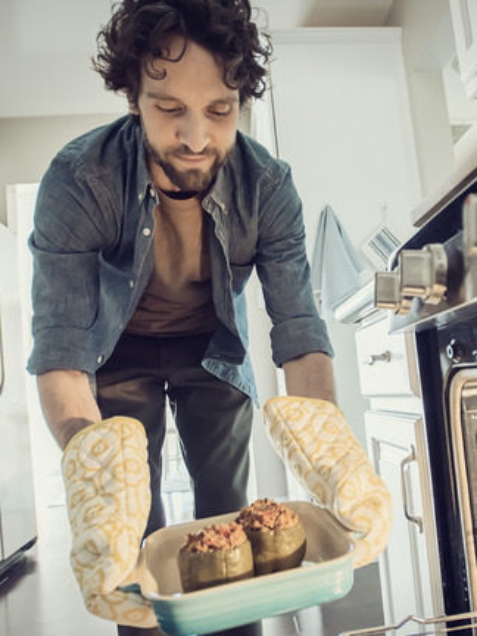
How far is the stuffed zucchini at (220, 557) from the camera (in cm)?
67.5
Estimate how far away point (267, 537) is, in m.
0.725
